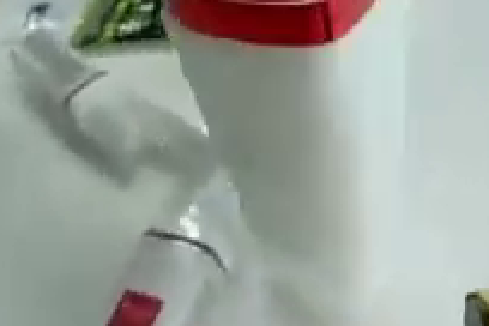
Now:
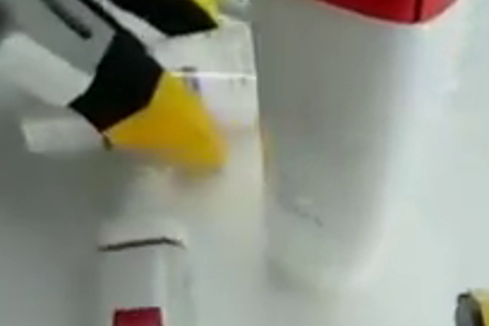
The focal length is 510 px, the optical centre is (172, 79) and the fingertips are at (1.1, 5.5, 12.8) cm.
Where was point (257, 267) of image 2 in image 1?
[263, 300]
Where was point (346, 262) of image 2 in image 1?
[340, 280]
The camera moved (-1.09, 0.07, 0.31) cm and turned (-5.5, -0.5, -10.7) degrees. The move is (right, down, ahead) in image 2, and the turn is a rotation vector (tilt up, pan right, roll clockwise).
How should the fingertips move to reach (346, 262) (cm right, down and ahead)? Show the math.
In image 1: (340, 280)
Lens distortion: significant, but it mostly cancels in the depth
Corrected for the turn = (340, 280) rotated by (5.5, 0.5, 10.7) degrees = (304, 253)
Disparity in x = 304 − 346 = -42 px
Pixels from centre = 304 − 172 = 132 px
Depth = (focal length × move right − pixels from centre × move ahead) ÷ disparity = (510 × (-1.09) − 132 × 0.31) ÷ (-42) = (-555.9 − 40.92) ÷ (-42) = -596.82 ÷ (-42) = 14.2 cm
Right of the camera ≈ 5.3 cm
Down from the camera ≈ 5.6 cm
Offset = (right, down, depth) − fingertips = (5.3, 5.6, 14.2) − (1.1, 5.5, 12.8) = (4.2, 0.1, 1.4) cm
Between the fingers? maybe
